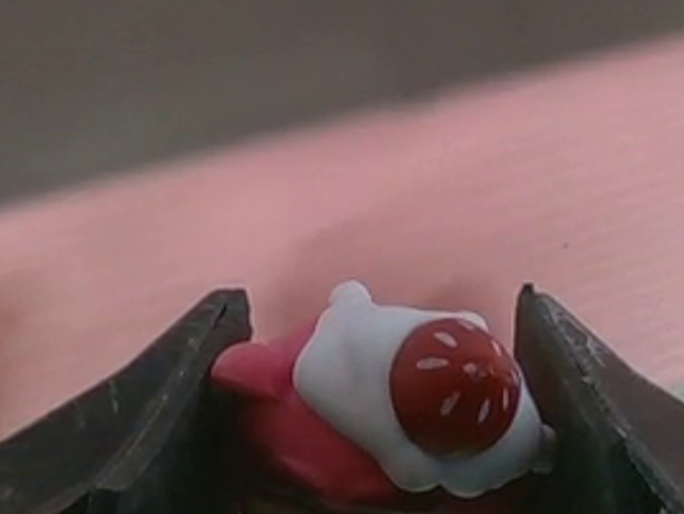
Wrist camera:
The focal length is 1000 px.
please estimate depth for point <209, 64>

18 cm

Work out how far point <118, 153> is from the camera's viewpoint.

18 cm

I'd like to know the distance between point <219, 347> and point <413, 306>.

5 cm

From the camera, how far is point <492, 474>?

11 cm

